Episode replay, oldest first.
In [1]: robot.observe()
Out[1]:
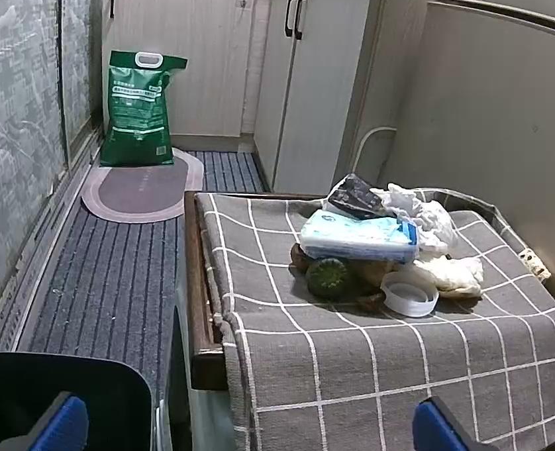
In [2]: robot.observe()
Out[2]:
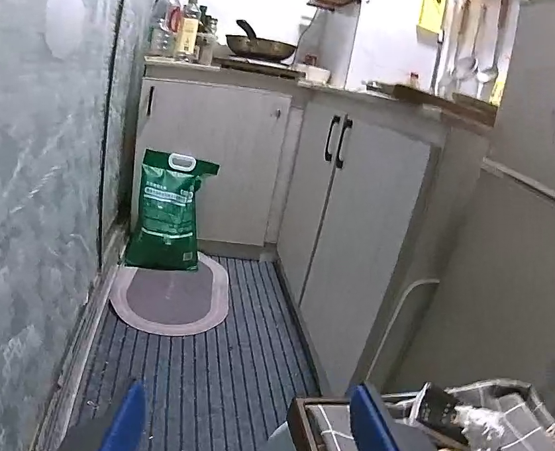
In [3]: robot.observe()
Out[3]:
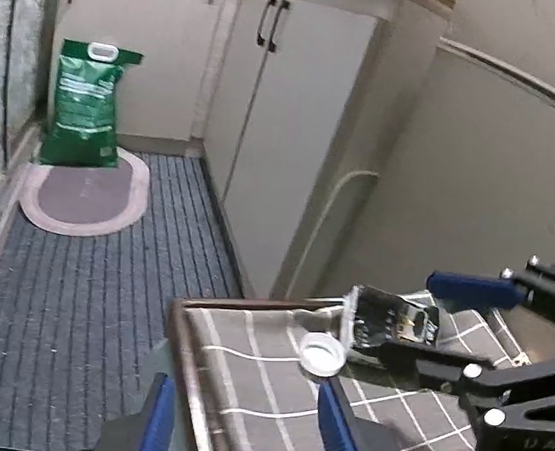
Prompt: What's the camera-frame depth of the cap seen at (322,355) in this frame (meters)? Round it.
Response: 0.27

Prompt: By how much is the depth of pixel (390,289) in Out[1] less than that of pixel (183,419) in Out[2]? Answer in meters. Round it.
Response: 0.56

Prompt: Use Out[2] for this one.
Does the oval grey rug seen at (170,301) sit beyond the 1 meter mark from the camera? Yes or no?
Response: Yes

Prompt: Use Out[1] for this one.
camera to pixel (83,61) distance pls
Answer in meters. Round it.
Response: 1.24

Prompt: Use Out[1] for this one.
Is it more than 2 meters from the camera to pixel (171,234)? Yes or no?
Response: No

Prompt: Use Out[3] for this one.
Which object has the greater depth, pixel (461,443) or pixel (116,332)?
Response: pixel (116,332)

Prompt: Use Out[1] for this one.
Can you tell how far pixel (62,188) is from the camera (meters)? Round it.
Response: 0.99

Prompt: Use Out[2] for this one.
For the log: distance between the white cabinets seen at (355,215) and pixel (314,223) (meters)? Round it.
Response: 0.29

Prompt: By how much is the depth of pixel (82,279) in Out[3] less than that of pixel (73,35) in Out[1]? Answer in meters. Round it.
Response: 0.24

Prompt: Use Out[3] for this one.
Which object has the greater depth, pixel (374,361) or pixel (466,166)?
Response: pixel (466,166)

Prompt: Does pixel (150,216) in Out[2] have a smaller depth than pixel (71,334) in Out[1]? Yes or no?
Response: No

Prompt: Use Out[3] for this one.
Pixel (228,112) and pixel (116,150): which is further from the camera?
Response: pixel (116,150)

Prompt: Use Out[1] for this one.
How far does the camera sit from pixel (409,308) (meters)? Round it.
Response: 0.25

